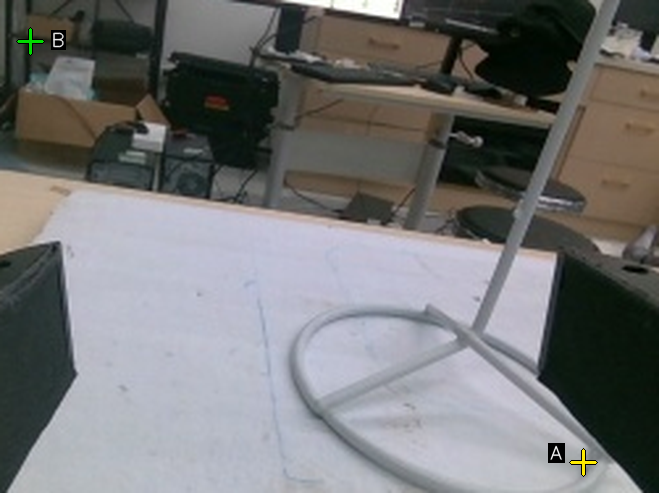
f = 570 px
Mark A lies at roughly 9.9in from the camera.
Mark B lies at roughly 105.6in from the camera.
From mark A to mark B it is 123.1in.
